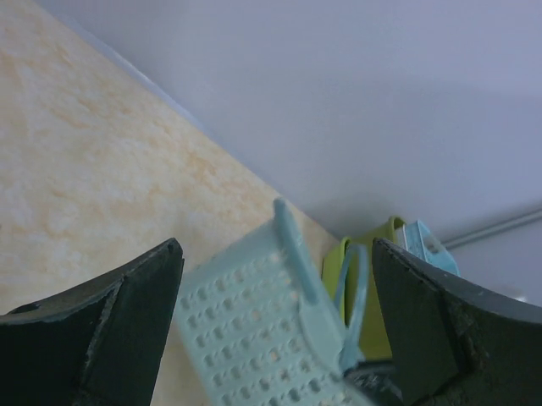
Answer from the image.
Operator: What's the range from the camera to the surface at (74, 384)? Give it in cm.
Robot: 7.3 centimeters
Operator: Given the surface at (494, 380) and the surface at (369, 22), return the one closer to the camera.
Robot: The surface at (494, 380)
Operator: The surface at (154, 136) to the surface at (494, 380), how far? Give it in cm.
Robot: 65.2 centimeters
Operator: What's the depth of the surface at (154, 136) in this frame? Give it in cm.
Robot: 63.3 centimeters
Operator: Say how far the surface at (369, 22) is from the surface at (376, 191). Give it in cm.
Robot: 42.4 centimeters
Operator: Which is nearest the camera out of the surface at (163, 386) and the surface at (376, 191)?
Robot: The surface at (163, 386)
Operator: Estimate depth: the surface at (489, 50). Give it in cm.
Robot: 59.4 centimeters
